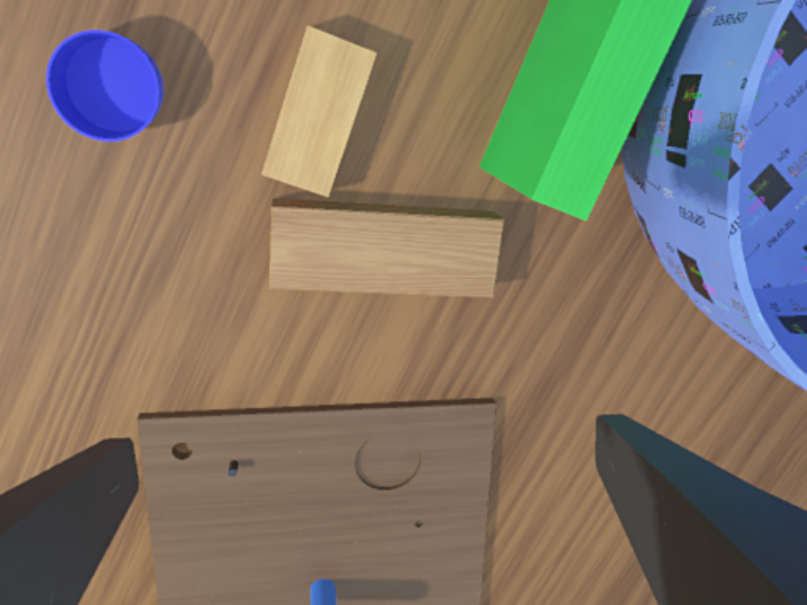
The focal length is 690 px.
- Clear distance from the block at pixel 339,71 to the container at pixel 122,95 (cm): 5.6 cm
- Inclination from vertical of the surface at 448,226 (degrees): 88 deg
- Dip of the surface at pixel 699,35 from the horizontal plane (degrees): 87 deg
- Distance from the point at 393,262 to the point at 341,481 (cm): 15.0 cm
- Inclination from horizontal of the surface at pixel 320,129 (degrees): 0 deg
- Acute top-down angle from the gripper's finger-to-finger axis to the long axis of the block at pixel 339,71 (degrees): 67 deg
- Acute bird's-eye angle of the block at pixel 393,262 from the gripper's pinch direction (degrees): 8 deg
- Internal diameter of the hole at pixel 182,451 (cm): 1.2 cm
